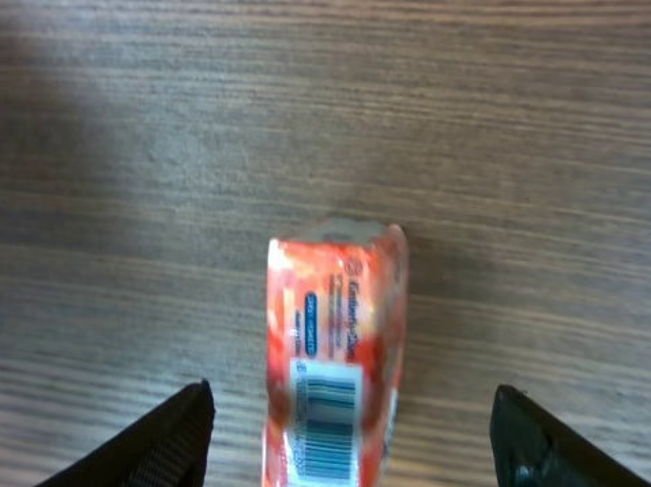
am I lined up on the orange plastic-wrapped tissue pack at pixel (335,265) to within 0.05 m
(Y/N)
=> Y
